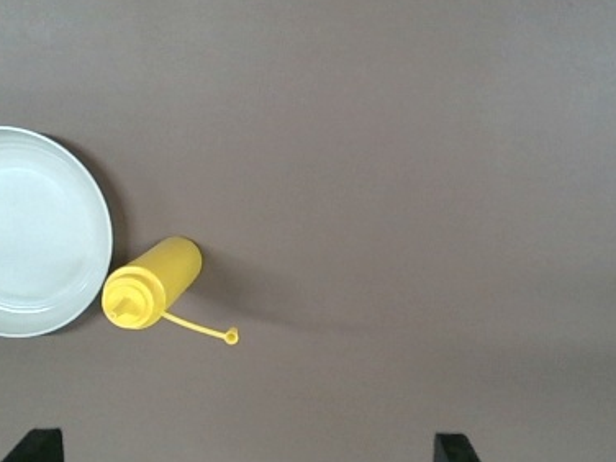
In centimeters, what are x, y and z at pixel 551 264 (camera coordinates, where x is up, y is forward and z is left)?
(-3.0, 58.5, -22.3)

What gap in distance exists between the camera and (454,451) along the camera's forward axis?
0.446 feet

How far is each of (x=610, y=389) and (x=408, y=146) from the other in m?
0.30

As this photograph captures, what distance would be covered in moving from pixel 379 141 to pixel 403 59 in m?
0.07

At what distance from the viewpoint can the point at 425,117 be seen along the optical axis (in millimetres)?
566

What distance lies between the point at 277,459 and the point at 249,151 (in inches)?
11.95

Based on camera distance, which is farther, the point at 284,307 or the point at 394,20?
the point at 284,307

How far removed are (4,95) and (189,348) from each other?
0.964ft

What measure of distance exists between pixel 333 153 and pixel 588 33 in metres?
0.24

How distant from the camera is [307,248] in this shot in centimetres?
59.0

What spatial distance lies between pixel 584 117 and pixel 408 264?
0.20 m

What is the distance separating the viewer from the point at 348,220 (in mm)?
584

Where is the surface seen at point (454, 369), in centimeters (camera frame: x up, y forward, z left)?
(-13.1, 60.5, -13.9)

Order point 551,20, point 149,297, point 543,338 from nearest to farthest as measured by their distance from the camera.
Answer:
point 149,297, point 551,20, point 543,338

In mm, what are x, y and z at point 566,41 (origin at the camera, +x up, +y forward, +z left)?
(165, 551, -225)

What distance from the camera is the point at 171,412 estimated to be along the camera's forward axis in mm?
626

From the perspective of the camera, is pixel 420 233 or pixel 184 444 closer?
pixel 420 233

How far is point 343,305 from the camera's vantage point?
59.8 cm

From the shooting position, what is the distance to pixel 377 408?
615 mm

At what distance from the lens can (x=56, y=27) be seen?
566mm

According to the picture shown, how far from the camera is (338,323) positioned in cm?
60.1

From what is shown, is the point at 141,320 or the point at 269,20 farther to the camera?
the point at 269,20

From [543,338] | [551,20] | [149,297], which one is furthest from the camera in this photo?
[543,338]
